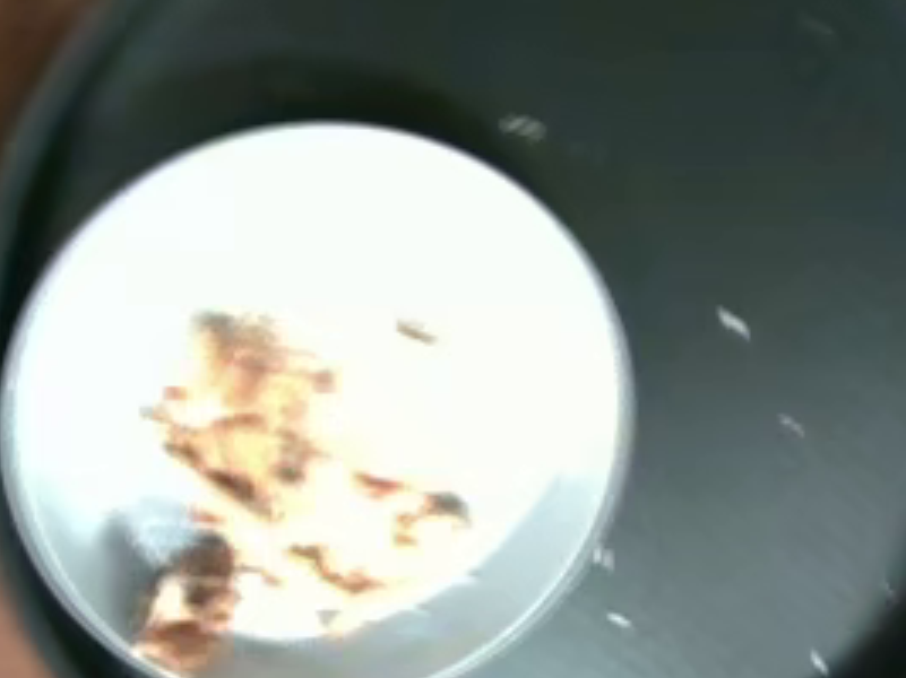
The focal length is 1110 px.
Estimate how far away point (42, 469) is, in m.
0.33
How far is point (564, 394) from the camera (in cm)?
35.1
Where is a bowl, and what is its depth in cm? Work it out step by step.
Location: (337, 228)
Edge pixels: (1, 416), (629, 416)
Span in pixels = 629 - 1 = 628 px
Real span ~ 19.4 cm
Depth = focal length * real span / span in pixels = 1110 * 19.4 / 628 = 34.3 cm
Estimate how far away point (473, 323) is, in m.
0.34
